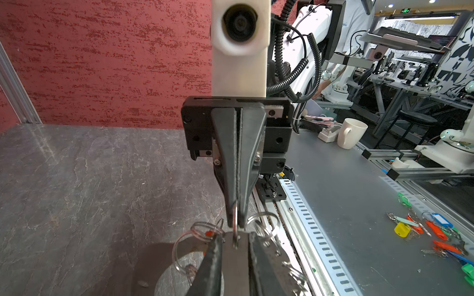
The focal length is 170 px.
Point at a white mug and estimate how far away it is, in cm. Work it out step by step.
Location: (353, 130)
Edges: (340, 129), (360, 138)
Size in the image = √((360 − 340)² + (138 − 129)²) = 22 px
Actual size ≈ 8.3 cm
Distance from the camera = focal length × actual size / size in the image = 170 × 8.3 / 22 = 64.1 cm
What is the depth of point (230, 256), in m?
0.07
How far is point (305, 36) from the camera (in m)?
0.34
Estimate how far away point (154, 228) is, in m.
0.33
